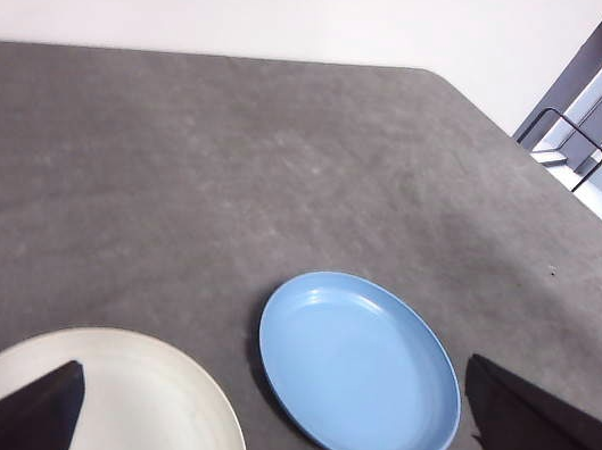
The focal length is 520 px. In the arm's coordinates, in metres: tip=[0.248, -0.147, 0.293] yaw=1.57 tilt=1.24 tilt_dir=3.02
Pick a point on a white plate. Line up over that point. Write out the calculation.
White plate: at (145, 431)
Going straight down, the gripper lands: below the picture
Error right in the picture ~ -0.014 m
Error up in the picture ~ 0.128 m
Picture right, in the arm's axes = (cos(yaw), sin(yaw)) = (cos(1.57), sin(1.57)) = (0.001, 1.000)
Picture up, in the arm's axes = (-sin(yaw), cos(yaw)) = (-1.000, 0.001)
Move = error right * picture right + error up * picture up = -0.014 * (0.001, 1.000) + 0.128 * (-1.000, 0.001) = (-0.128, -0.014) m
Target = tip + move = (0.248, -0.147) + (-0.128, -0.014) = (0.120, -0.161) m
Distance to move = sqrt((-0.128)**2 + (-0.014)**2) = 0.129 m
Lined up already (within 0.02 m)? 0.129 >= 0.02, so no
